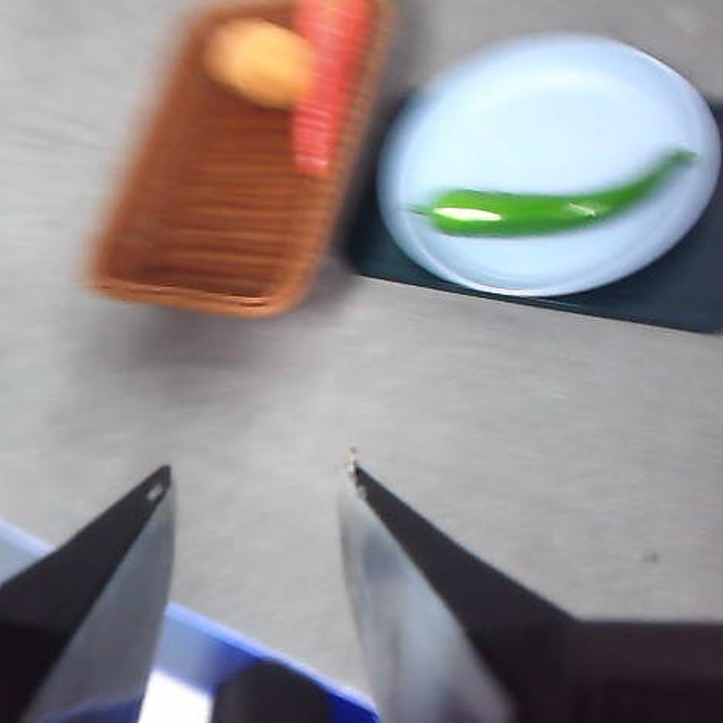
To line the gripper up with the dark tray at (689, 289), it needs to move 256 mm right.
